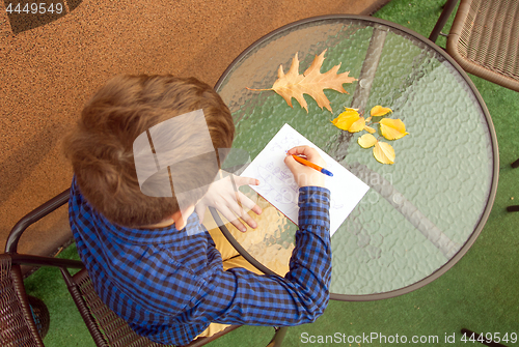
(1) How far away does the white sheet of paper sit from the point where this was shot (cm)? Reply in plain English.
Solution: The camera is 71.8 centimetres from the white sheet of paper.
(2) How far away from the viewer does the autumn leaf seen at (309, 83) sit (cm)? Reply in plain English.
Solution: The camera is 78.6 centimetres from the autumn leaf seen at (309, 83).
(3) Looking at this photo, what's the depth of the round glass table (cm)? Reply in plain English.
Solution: Roughly 73.7 centimetres.
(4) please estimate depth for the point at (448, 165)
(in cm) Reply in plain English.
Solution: 75.5 centimetres from the camera.
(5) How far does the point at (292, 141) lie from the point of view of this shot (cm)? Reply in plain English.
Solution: I'd say 75.0 centimetres.
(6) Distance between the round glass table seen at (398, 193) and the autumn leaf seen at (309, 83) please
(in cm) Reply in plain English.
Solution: Best guess: 28.7 centimetres.
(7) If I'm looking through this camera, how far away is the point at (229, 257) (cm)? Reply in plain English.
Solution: The depth is 82.7 centimetres.
